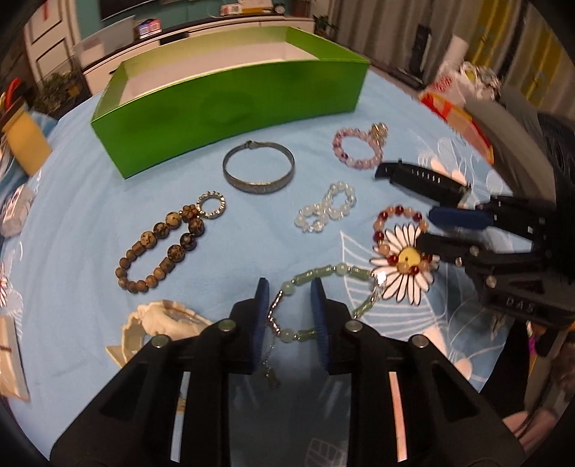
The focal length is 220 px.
[request] Tell me which of the spot at pixel (216, 182) and the spot at pixel (286, 396) sits nearer to the lens.
[reply] The spot at pixel (286, 396) is closest.
[request] How distant is the spot at pixel (286, 396) from the spot at pixel (459, 246), in inches?
[reply] I'd say 5.7 inches.
[request] camera to the spot at pixel (191, 88) distance pls
(Unit: inches)
[reply] Roughly 5.3 inches.
